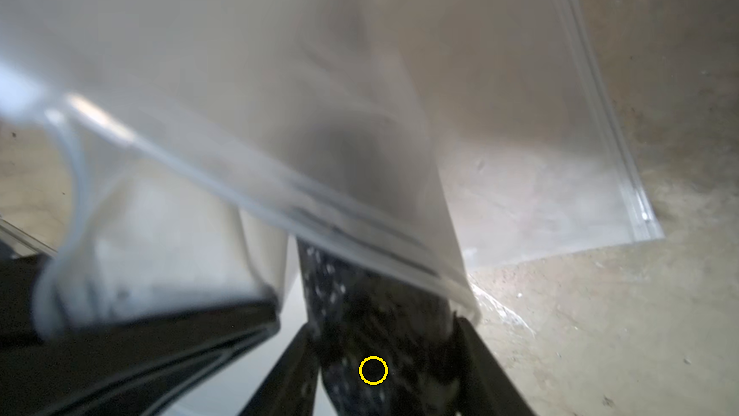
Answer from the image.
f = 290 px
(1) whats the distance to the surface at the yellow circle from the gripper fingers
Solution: about 0.9in
